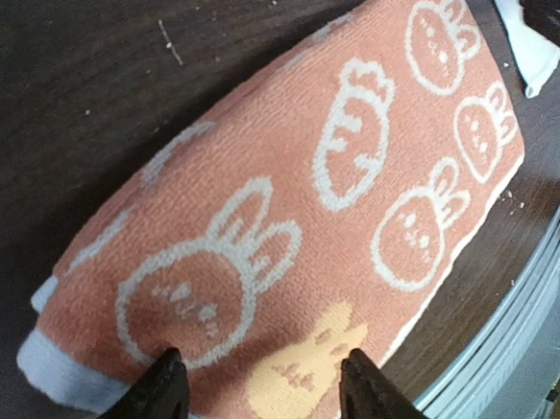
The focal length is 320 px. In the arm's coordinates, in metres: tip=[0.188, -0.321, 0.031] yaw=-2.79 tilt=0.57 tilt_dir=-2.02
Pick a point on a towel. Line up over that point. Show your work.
Towel: at (287, 239)
Spot straight below the gripper: (253, 353)
Offset right in the image ~ 0.011 m
Offset up in the image ~ 0.040 m
Image right, in the arm's axes = (cos(yaw), sin(yaw)) = (cos(-2.79), sin(-2.79)) = (-0.939, -0.344)
Image up, in the arm's axes = (-sin(yaw), cos(yaw)) = (0.344, -0.939)
Move = offset right * image right + offset up * image up = 0.011 * (-0.939, -0.344) + 0.040 * (0.344, -0.939) = (0.003, -0.041) m
Target = tip + move = (0.188, -0.321) + (0.003, -0.041) = (0.191, -0.362) m
Distance to move = sqrt(0.003**2 + (-0.041)**2) = 0.041 m
Lined up before the move (within 0.02 m)? 0.041 >= 0.02, so no
